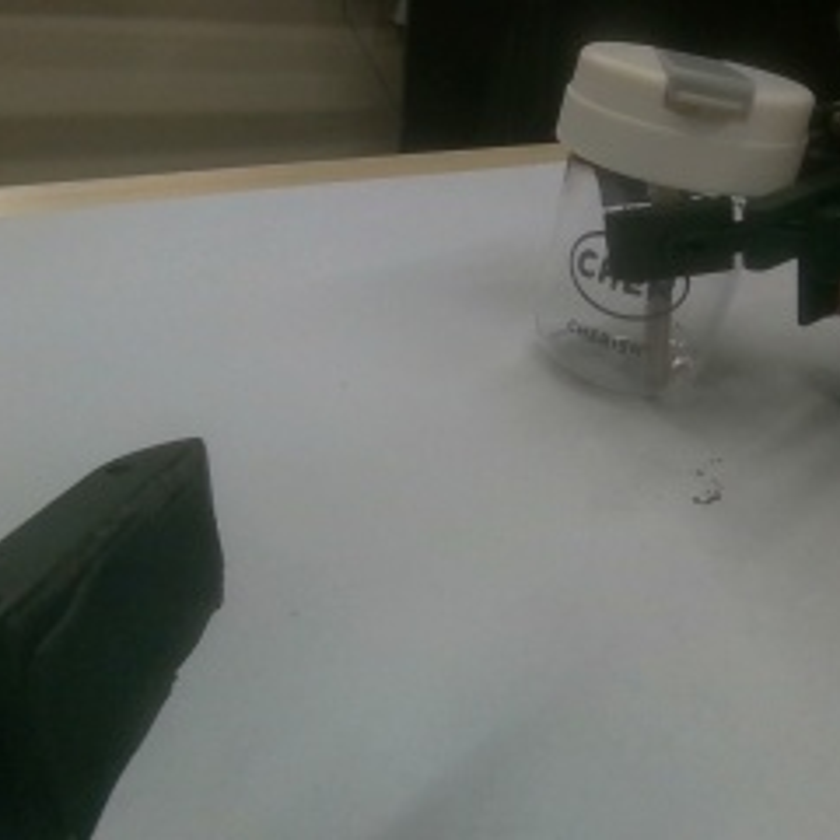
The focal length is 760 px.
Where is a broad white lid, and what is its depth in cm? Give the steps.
Pixel: (687, 117)
Opposite edges: (565, 100), (806, 145)
Size in the image = sqrt((806 - 565)^2 + (145 - 100)^2) = 245 px
Actual size ≈ 7.7 cm
Depth = focal length * actual size / size in the image = 760 * 7.7 / 245 = 23.9 cm
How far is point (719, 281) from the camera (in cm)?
26.6
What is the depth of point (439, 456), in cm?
24.6
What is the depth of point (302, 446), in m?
0.24
